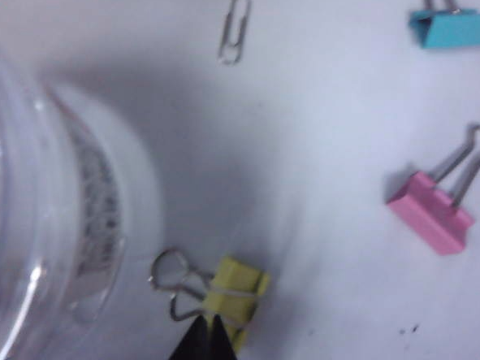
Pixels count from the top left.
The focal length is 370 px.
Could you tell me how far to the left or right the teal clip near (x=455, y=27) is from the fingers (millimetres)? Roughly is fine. Right 82 mm
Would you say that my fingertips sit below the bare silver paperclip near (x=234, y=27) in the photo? Yes
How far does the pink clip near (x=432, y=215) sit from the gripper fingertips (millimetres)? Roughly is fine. Approximately 78 mm
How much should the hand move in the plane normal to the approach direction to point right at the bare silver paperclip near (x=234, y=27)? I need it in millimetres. Right 3 mm; up 57 mm
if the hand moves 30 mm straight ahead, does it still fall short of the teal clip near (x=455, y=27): Yes
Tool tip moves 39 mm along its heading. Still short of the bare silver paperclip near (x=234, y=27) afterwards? Yes
